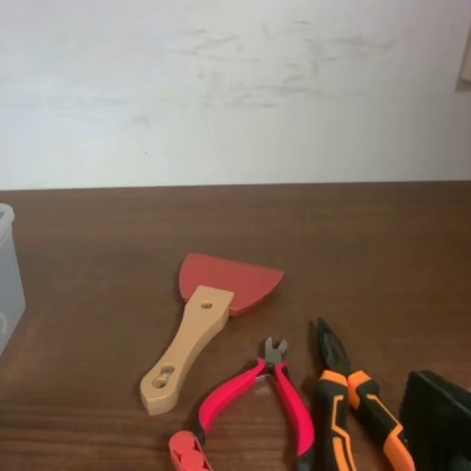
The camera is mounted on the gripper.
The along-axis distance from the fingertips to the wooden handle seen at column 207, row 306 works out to 24 cm.
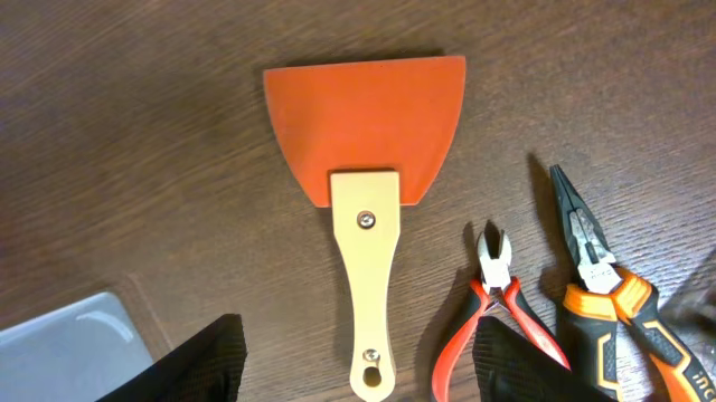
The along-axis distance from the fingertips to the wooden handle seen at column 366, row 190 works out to 10 cm.
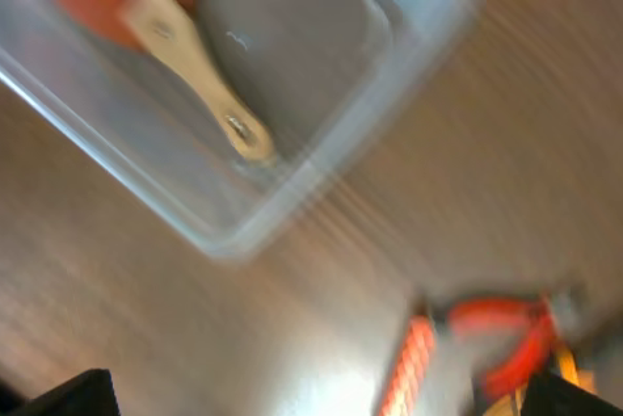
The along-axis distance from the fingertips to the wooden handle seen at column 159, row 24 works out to 24 cm.
